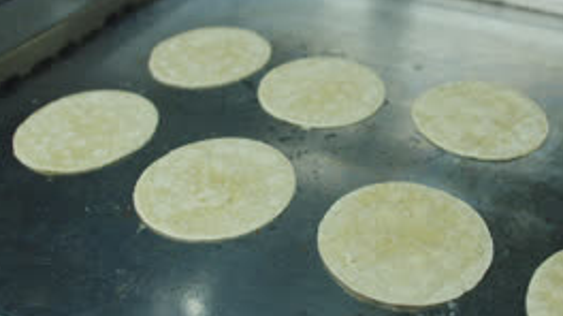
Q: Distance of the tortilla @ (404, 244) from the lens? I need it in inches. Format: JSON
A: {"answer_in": 27.1}
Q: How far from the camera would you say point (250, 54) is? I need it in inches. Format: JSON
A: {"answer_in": 34.7}
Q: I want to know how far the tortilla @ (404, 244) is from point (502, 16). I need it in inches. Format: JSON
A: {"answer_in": 14.0}
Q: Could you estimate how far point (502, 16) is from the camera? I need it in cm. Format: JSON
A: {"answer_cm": 94.3}
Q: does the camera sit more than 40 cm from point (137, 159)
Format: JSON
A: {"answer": true}
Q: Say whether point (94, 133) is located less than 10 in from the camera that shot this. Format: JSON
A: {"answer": false}
